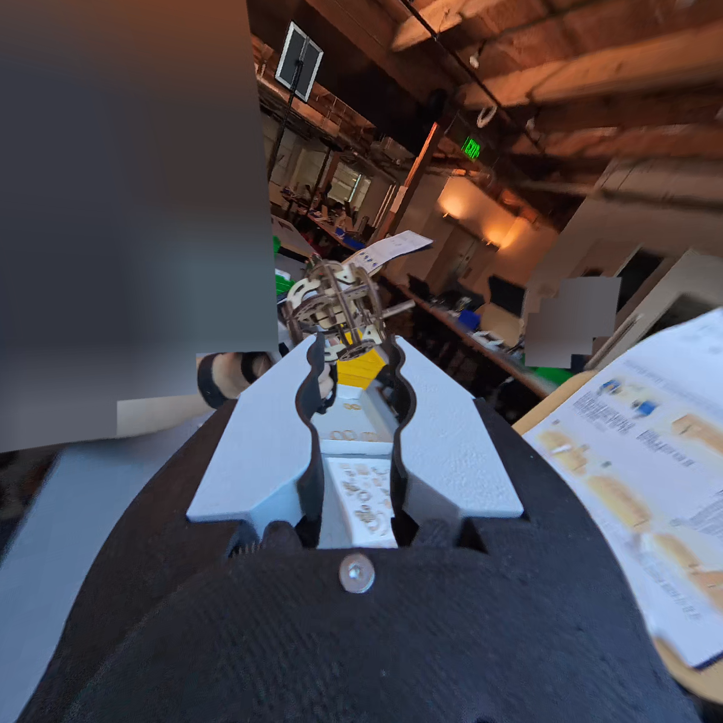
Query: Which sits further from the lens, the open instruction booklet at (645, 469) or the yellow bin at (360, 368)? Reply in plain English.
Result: the yellow bin
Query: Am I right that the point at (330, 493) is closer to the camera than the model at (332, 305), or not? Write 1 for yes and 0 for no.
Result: 0
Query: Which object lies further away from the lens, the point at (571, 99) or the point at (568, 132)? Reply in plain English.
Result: The point at (568, 132) is further.
